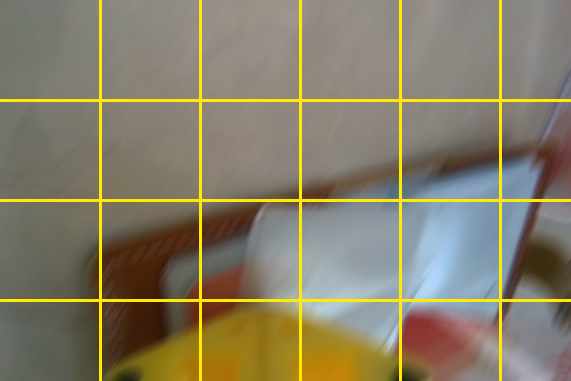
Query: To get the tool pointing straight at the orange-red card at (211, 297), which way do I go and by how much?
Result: left by 0.010 meters and up by 0.013 meters
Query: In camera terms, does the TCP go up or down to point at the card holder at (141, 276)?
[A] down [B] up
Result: B
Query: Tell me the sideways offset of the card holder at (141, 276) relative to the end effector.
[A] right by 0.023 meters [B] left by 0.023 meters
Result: B
